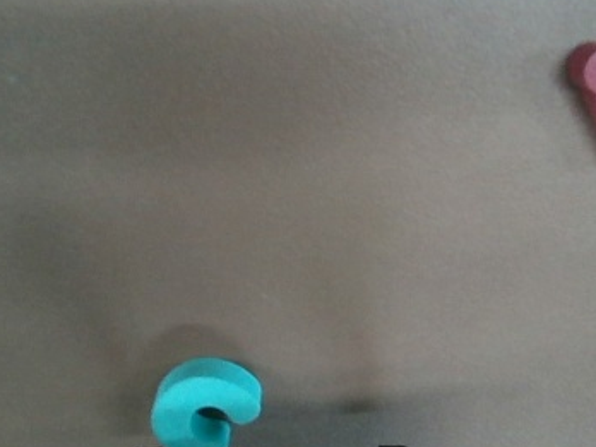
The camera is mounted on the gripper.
Could you estimate how far the point at (345, 115) is from the camera, in cm? Answer in JSON. -> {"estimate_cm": 13.2}
How far is the point at (120, 363) away from the point at (129, 374), in cm? Answer in JSON. -> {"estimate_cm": 0.3}
Pick the farther one: the point at (300, 43) or the point at (120, 363). Answer in JSON. -> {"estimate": "point at (120, 363)"}
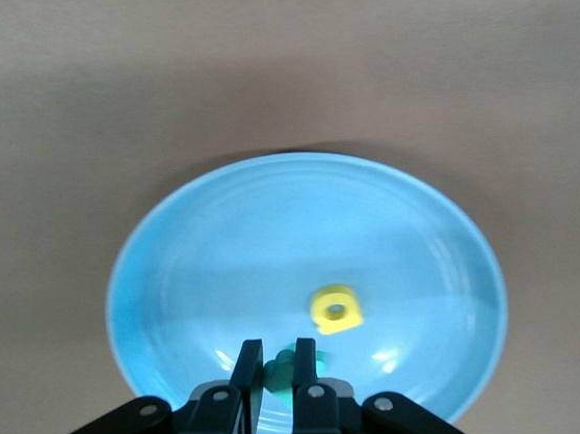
Could you estimate how far the point at (405, 313) is from the camera, in cm? Answer in JSON. -> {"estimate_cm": 21.6}
How far is the point at (521, 63) away from the point at (85, 411), in cm? Answer in JSON. -> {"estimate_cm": 31.0}
Pick the farther one: the point at (85, 411) or the point at (576, 145). Answer in JSON. -> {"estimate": "point at (85, 411)"}
